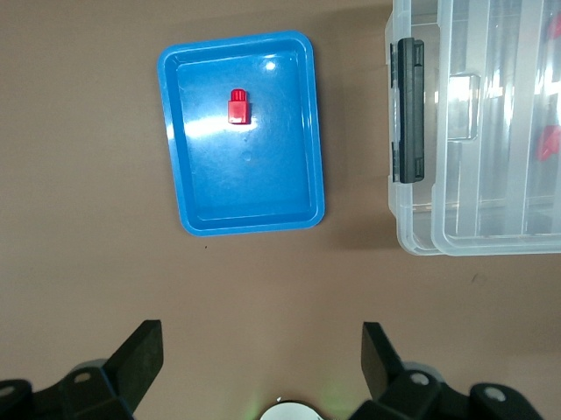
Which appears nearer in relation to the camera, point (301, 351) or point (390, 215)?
point (390, 215)

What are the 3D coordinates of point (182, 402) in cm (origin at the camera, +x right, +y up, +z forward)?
(-22.2, -41.9, 74.4)

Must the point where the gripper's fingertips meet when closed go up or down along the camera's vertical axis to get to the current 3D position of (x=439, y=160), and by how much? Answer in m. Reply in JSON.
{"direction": "up", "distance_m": 0.129}

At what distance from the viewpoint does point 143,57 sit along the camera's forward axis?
593mm

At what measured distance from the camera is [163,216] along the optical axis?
25.72 inches

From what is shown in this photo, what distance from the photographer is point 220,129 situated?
0.613 meters

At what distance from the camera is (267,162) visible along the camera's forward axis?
0.621m

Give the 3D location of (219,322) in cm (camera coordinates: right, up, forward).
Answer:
(-13.1, -22.3, 69.6)

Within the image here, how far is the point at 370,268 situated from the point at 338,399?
0.304m

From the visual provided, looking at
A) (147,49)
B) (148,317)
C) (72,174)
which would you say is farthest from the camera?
(148,317)

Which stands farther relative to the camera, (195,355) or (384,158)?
(195,355)

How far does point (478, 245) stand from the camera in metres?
0.452

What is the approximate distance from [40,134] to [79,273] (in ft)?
0.919

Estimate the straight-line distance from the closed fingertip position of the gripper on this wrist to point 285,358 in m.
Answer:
0.592

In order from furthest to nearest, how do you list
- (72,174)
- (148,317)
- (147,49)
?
(148,317)
(72,174)
(147,49)

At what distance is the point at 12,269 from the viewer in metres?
0.693

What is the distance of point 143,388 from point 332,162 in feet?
1.736

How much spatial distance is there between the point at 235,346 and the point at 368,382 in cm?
62.1

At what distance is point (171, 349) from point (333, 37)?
2.248ft

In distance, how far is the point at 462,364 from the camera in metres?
0.689

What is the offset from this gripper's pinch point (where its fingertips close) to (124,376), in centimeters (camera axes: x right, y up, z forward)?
(-4.5, 0.6, -4.8)

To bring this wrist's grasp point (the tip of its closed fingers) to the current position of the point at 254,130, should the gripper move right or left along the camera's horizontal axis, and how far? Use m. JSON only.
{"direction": "left", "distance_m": 0.041}

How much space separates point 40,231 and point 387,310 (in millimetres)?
708

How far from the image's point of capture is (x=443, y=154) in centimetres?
41.9

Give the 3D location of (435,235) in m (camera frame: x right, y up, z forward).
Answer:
(0.202, -0.029, 0.450)

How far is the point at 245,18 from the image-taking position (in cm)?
57.0

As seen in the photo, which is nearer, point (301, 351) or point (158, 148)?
point (158, 148)
